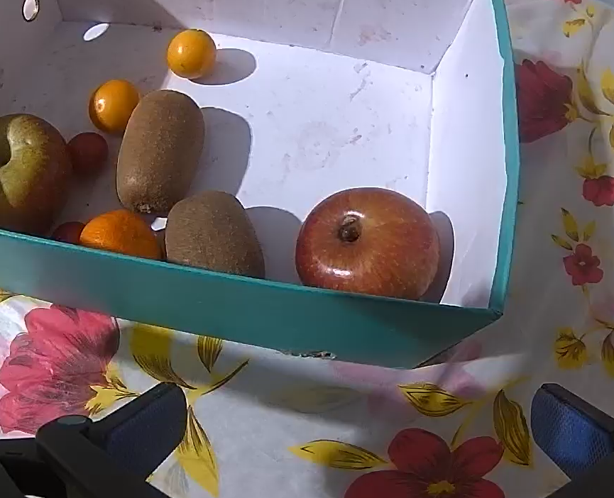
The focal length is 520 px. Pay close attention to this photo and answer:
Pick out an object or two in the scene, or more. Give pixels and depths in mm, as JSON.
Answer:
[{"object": "red apple", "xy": [367, 242], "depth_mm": 236}, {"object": "green apple", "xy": [13, 173], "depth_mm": 229}, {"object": "teal box", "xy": [207, 290], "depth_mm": 182}]

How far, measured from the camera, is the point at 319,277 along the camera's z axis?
242 millimetres

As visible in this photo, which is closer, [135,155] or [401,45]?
[135,155]

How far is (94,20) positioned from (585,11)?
412mm

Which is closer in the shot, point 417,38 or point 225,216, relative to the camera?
point 225,216

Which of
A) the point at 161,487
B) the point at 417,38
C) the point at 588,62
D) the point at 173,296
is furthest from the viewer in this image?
the point at 588,62

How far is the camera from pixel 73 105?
1.017ft

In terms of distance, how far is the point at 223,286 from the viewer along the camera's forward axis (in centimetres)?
17.4

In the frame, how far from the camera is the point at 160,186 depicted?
265 millimetres

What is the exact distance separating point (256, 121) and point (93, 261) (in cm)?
17.0

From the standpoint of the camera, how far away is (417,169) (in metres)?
0.32

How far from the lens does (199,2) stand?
12.36 inches

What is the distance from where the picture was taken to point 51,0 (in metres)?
0.31

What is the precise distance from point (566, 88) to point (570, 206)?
10.6 centimetres

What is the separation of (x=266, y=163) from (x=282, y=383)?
4.95 inches

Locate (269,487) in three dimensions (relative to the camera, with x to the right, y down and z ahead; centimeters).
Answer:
(-2.0, 11.5, 24.0)

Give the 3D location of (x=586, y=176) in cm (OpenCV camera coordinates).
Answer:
(19.1, -5.1, 32.7)

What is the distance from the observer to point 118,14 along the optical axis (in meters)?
0.33
